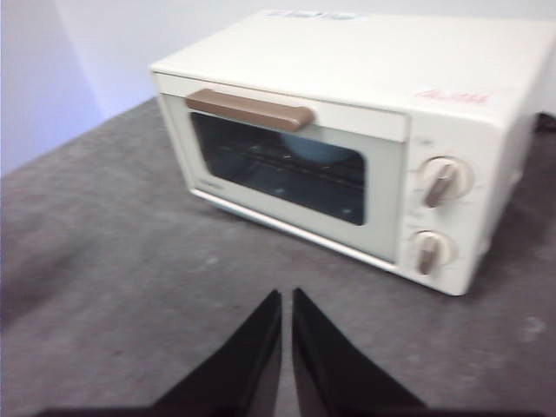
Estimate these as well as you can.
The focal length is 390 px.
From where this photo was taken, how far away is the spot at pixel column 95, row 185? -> 63.8 cm
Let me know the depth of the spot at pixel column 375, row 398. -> 6.8 cm
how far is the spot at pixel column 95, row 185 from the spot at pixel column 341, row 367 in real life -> 64.9 cm
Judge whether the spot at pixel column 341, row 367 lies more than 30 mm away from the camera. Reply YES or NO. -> YES
